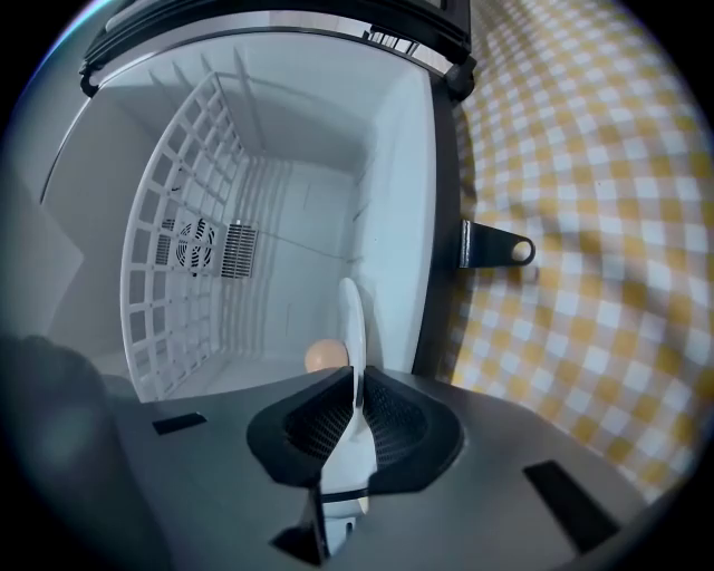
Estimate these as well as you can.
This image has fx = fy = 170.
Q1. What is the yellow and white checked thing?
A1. It is a checked cloth, like a tablecloth.

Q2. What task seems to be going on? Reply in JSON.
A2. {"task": "using a gripper to move a white object into or out of an open cooler-like box"}

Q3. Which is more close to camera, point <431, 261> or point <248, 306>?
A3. point <431, 261>

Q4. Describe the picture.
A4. A gripper holds a thin white object over an open white cooler-like box with a grid divider and a small round tan object inside, next to a yellow and white checked cloth.

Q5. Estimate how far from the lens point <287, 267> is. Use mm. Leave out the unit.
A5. 262

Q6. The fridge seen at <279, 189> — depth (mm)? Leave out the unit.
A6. 249

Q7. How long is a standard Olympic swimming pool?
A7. 50 metres.

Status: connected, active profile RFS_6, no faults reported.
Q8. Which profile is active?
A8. RFS_6

